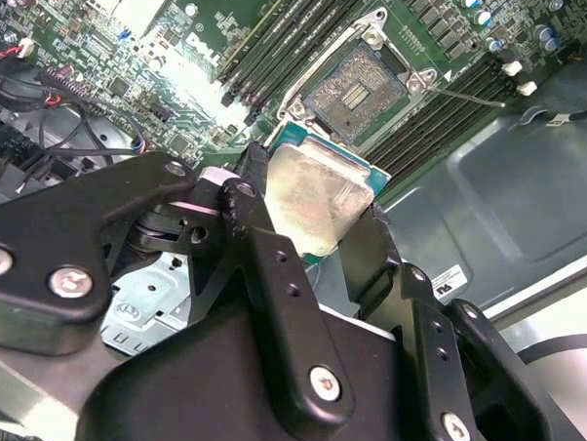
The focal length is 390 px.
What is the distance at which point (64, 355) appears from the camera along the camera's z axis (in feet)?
0.192

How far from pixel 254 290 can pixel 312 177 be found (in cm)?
7.2

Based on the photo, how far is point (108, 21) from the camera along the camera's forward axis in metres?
0.254

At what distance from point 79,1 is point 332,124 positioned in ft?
0.623

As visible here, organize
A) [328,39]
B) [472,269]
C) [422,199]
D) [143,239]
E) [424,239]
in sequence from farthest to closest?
[422,199]
[424,239]
[328,39]
[472,269]
[143,239]

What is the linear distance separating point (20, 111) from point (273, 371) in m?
0.302

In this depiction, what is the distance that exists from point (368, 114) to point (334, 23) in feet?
0.223

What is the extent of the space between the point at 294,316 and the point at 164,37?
252 millimetres

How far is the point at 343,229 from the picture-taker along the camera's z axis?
156 millimetres

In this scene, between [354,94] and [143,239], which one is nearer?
[143,239]

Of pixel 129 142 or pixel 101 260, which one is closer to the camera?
pixel 101 260

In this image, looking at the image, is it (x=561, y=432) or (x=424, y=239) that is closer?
(x=561, y=432)

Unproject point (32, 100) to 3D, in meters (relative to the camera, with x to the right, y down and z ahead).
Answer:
(-0.189, -0.087, 0.273)

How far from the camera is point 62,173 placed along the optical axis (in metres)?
0.259

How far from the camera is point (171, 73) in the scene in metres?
0.274

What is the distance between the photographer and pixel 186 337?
6.6cm

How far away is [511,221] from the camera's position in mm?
235

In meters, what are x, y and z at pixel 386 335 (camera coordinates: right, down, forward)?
(0.023, 0.028, 0.095)

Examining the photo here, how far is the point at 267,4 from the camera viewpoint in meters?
0.249

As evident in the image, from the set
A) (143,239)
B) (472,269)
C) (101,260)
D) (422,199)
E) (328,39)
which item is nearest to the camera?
(101,260)

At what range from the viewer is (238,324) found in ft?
0.239

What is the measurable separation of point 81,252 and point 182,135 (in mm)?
254

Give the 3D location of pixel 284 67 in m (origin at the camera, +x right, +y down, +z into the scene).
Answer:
(-0.006, -0.107, 0.270)
